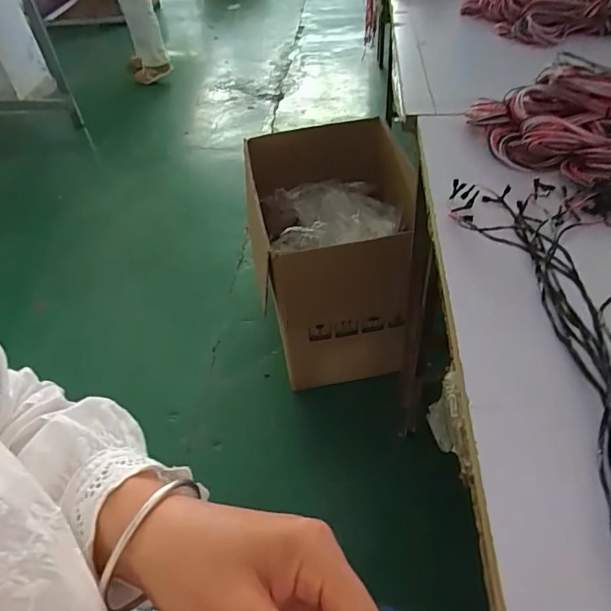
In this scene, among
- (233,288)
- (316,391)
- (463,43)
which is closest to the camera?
(463,43)

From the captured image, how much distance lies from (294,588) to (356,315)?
0.89 metres

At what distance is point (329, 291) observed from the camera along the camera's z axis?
3.274 feet

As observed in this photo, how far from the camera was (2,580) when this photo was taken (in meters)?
0.18

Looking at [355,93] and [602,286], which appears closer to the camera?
[602,286]

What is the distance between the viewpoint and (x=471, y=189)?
52.4 cm

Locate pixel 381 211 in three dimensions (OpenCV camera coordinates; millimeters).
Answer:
(205, -253, 1323)

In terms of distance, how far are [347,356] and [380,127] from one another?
2.063ft

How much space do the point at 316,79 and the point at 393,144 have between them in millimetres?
1390

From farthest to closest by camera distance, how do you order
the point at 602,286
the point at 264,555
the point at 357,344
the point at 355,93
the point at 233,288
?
the point at 355,93 > the point at 233,288 > the point at 357,344 > the point at 602,286 > the point at 264,555

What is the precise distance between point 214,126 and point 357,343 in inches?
66.41

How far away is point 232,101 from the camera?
8.359 feet

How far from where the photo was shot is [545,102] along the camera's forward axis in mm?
589

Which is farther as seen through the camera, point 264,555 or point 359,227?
point 359,227

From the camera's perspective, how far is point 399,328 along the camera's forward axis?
119.7 cm

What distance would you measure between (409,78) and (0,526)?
3.171ft

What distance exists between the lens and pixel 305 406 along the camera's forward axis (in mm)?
1365

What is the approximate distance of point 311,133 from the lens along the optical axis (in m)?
1.33

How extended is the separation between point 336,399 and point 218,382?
14.37 inches

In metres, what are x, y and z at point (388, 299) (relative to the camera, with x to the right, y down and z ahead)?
(0.176, -0.013, 1.030)

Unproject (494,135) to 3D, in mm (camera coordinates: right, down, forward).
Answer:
(230, -207, 595)

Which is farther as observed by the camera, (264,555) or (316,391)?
(316,391)

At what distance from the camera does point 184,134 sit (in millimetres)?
2452
